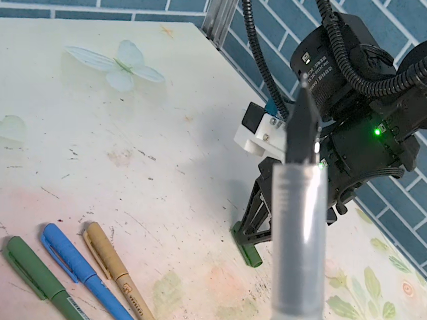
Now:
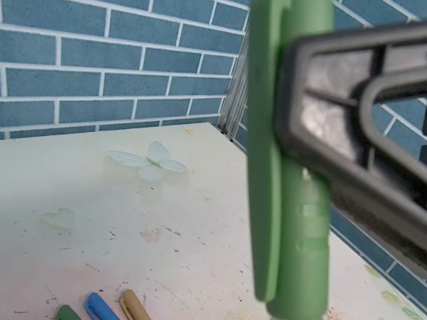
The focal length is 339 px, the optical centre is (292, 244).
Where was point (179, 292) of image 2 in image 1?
[153, 227]
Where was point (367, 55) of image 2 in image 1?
moved
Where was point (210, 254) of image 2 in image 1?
[190, 186]
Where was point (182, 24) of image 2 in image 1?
out of view
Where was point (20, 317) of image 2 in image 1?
out of view
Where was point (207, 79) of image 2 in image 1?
out of view
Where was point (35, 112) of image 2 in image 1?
out of view
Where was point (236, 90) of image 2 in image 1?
out of view
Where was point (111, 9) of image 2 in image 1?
out of view
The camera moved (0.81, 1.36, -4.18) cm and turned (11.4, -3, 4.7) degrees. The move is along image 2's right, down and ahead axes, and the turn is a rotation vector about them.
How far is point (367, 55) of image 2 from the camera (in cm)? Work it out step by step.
Same point in image 1: it moved, so can't triangulate
Depth by eye ≈ 5.9 cm
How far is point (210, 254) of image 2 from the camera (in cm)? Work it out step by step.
Same point in image 1: (190, 186)
Lens distortion: small
With the camera's turn undone = (190, 186) rotated by (-11.4, 3, -4.7) degrees = (209, 262)
Shift in y = 262 − 254 = 8 px, too small to triangulate
Depth by eye ≈ 46.3 cm
